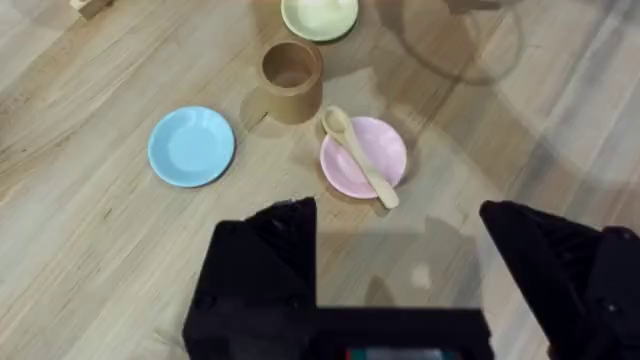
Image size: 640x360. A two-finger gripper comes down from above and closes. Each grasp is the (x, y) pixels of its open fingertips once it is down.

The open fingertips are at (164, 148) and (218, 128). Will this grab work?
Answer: No

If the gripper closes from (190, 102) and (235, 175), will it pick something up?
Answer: Yes

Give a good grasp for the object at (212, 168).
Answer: [[155, 180], [230, 118]]

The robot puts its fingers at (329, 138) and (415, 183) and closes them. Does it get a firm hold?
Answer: No

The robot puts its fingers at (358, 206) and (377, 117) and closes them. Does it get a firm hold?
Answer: Yes

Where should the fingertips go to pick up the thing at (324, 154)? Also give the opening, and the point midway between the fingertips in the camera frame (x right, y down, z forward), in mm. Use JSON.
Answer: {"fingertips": [[348, 203], [370, 115]], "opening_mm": 90, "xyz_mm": [40, -24, 341]}

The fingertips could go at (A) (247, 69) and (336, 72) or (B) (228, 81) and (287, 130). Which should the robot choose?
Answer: A

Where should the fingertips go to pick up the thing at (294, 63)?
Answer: [[248, 88], [333, 79]]

